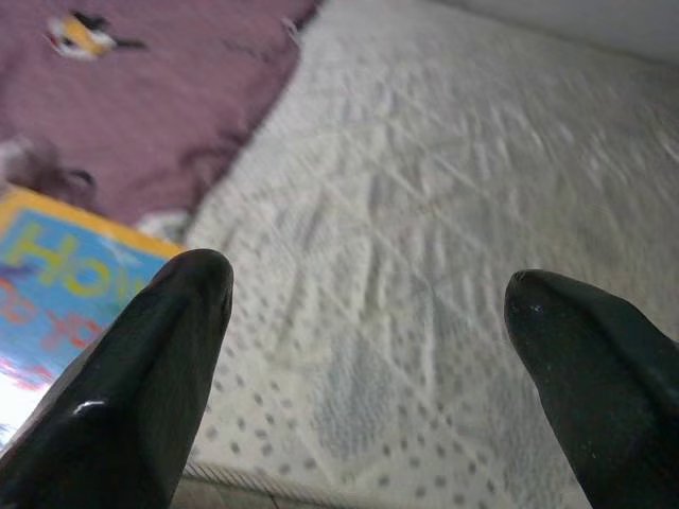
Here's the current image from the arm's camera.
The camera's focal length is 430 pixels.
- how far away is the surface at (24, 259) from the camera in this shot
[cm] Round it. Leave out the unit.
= 33
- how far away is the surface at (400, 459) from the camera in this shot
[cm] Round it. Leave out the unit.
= 33
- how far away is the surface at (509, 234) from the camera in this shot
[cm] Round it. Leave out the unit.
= 55
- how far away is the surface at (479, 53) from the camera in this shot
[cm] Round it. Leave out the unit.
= 103
